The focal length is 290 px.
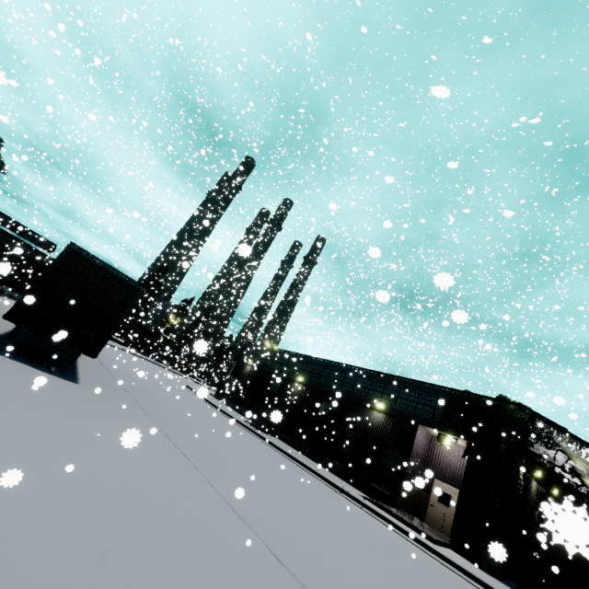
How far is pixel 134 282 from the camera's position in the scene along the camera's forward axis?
10.5 meters

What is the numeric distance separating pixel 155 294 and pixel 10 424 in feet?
227

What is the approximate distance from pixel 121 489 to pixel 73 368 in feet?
30.1

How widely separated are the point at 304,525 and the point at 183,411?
1070cm

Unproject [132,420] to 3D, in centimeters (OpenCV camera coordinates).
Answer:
(-473, 368, 862)

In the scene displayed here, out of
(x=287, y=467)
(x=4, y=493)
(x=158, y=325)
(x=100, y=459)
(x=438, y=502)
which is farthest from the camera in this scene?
(x=158, y=325)

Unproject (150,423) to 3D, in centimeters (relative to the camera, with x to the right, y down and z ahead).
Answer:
(-450, 404, 920)

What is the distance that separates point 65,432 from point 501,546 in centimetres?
687

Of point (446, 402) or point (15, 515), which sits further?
point (446, 402)

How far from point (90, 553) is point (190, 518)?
6.56ft

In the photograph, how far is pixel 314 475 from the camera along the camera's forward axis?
17188 mm

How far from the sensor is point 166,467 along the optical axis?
6348mm

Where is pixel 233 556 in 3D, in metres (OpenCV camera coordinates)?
(-0.89, 3.79, 4.27)

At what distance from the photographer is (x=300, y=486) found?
1277 cm

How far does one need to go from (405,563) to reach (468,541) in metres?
7.73

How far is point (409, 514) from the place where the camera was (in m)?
17.7

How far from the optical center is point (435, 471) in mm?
18484

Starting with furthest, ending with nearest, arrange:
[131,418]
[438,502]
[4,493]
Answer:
[438,502] > [131,418] > [4,493]

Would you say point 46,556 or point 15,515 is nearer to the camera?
point 46,556

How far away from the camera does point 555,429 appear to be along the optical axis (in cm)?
1458

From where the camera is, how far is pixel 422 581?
8523 mm

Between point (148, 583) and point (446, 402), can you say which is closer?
point (148, 583)

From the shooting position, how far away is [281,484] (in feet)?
37.2
